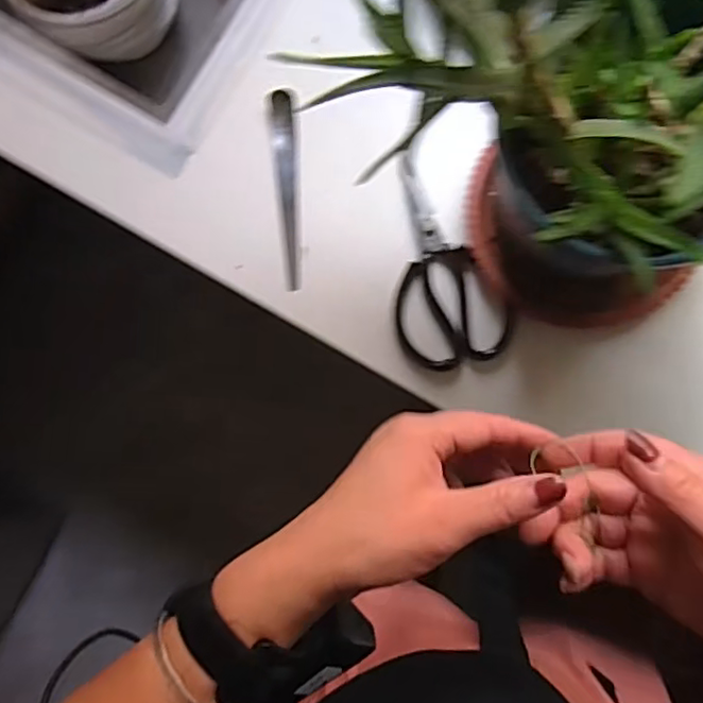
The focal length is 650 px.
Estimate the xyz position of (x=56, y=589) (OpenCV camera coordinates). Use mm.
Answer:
(-664, 537, 1467)

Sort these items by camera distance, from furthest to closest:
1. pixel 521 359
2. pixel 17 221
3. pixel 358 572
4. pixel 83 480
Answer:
pixel 83 480, pixel 17 221, pixel 521 359, pixel 358 572

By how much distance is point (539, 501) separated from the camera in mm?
286

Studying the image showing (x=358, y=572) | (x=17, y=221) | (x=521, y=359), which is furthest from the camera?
(x=17, y=221)

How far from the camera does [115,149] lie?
598mm

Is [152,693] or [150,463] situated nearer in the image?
[152,693]

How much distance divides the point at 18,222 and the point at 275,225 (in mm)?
970

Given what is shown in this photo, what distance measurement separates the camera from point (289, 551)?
29.3cm

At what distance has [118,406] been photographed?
5.137 feet

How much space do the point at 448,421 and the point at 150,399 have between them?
140.1 cm

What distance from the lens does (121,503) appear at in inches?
61.63

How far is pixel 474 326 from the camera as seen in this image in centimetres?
54.7

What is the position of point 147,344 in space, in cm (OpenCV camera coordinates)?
(-49.4, -1.7, 157.5)

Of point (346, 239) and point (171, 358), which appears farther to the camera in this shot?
point (171, 358)

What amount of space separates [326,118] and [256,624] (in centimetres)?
43.3

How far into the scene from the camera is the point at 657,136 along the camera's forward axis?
1.149ft

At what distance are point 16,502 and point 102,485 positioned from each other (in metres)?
0.188

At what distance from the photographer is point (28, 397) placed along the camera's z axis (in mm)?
1443

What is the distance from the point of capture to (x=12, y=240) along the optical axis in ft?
4.360

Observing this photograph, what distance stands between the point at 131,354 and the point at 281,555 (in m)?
1.359

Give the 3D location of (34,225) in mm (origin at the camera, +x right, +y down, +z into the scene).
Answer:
(-654, -260, 1344)

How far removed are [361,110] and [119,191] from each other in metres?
0.232
